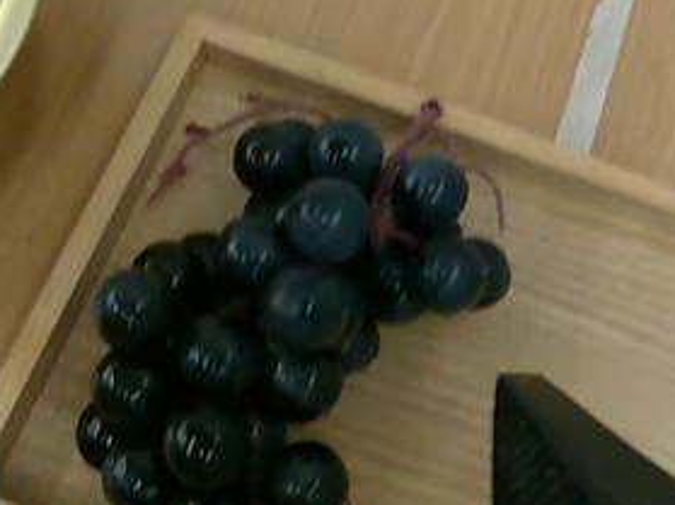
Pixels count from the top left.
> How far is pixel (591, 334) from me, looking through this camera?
28.3cm
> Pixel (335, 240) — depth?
23.0cm
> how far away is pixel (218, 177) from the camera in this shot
29.4cm
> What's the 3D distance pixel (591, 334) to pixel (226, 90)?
13.7cm
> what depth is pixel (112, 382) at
23.7cm
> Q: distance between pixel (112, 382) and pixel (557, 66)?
18.3cm
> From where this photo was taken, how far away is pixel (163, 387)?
23.6cm
